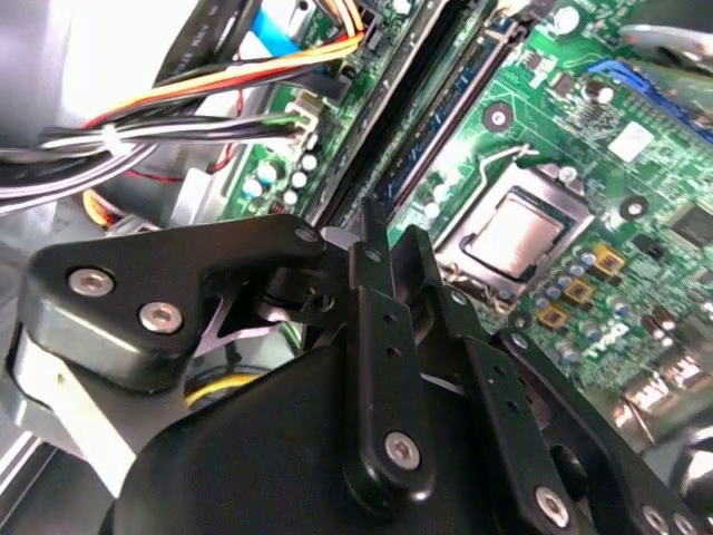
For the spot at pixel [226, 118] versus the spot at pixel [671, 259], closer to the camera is the spot at pixel [226, 118].
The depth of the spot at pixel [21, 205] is thirteen centimetres.
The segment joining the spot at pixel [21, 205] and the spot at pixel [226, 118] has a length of seven centimetres.
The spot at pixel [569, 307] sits twenty-two centimetres from the camera.
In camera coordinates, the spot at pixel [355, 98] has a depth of seventeen centimetres.
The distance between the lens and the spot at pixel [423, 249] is fifteen centimetres.
